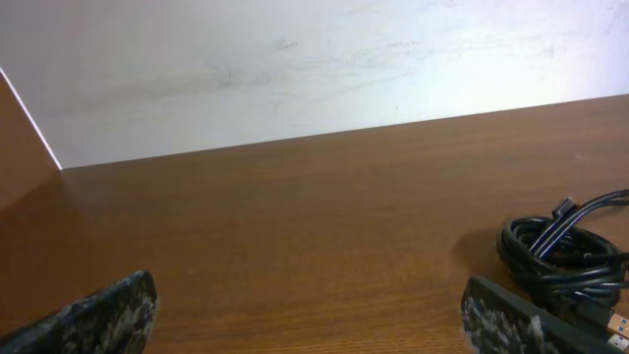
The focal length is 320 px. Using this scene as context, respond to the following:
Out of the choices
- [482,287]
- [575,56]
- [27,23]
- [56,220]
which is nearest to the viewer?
[482,287]

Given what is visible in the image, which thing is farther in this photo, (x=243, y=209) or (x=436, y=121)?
(x=436, y=121)

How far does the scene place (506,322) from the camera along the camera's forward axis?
7.7 centimetres

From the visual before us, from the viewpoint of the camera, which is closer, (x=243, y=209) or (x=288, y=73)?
(x=243, y=209)

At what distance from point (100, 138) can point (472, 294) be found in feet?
2.320

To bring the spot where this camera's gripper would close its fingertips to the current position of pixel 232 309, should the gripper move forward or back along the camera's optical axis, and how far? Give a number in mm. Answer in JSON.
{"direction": "forward", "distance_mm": 202}

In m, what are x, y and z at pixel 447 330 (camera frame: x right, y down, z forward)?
(0.105, 0.121, 0.251)

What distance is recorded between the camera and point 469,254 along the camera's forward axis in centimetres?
31.5

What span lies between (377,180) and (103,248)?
37.1 centimetres

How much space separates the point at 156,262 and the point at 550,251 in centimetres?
40.0

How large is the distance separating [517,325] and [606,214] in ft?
1.221

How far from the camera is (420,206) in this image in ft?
1.275

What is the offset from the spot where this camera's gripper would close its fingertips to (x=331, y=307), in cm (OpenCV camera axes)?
(1.5, 8.2, 18.9)

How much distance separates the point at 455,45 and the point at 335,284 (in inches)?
18.16

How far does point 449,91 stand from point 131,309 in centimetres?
61.0

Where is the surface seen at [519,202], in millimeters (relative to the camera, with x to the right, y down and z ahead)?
(239, 28, 371)

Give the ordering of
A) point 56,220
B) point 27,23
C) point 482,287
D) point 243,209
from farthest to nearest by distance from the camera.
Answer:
point 27,23 > point 56,220 > point 243,209 > point 482,287

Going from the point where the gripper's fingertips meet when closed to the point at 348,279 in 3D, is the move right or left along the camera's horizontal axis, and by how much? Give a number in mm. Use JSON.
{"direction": "right", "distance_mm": 33}

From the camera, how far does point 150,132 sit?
0.610 m

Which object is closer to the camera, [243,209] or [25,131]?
[243,209]

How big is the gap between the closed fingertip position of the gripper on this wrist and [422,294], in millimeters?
223

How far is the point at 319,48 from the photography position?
54.3 centimetres

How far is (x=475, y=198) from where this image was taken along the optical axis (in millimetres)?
389

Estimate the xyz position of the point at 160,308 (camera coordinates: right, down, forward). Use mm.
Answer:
(-151, 127, 309)

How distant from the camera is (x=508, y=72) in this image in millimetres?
564

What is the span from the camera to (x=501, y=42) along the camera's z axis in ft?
1.773

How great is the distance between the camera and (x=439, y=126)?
0.577 meters
